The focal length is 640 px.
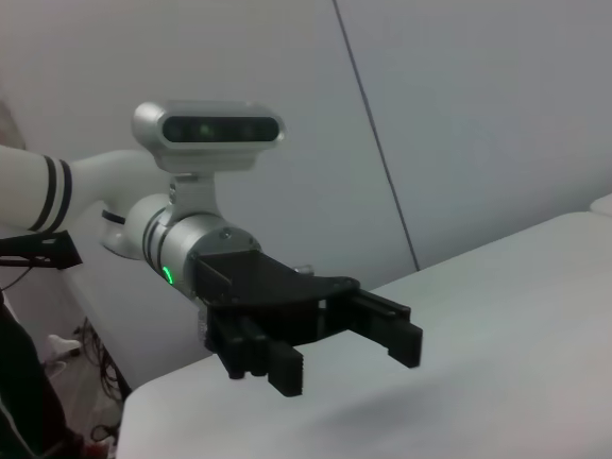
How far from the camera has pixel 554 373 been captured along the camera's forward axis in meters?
0.485

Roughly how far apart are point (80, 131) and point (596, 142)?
651mm

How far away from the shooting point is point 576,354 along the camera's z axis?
19.60 inches

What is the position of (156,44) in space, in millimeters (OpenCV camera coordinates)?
(-170, -211, 745)

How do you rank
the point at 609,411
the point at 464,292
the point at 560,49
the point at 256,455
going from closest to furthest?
1. the point at 609,411
2. the point at 256,455
3. the point at 464,292
4. the point at 560,49

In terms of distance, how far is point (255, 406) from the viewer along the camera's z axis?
604 millimetres

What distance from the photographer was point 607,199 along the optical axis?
78.4 cm

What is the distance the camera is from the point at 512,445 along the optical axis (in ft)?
1.396

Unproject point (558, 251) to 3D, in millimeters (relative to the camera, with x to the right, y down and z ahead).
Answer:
(272, 24, 692)

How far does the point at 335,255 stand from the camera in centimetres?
84.4

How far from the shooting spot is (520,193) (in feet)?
2.808

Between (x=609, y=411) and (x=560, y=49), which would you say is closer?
(x=609, y=411)

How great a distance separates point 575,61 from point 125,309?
650 millimetres

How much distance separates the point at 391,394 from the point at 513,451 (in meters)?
0.138

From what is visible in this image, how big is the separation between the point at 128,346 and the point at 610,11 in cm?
74.1

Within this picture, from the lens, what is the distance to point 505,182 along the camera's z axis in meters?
0.850

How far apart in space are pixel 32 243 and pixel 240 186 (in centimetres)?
105.0

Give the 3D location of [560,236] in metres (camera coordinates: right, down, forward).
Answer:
(0.288, 0.008, 0.728)

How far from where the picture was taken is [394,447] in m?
0.470

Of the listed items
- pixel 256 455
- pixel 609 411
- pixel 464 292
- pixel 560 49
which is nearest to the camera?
pixel 609 411

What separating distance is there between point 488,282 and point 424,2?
347 millimetres

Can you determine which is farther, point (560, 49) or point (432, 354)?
point (560, 49)

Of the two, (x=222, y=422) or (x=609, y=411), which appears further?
(x=222, y=422)
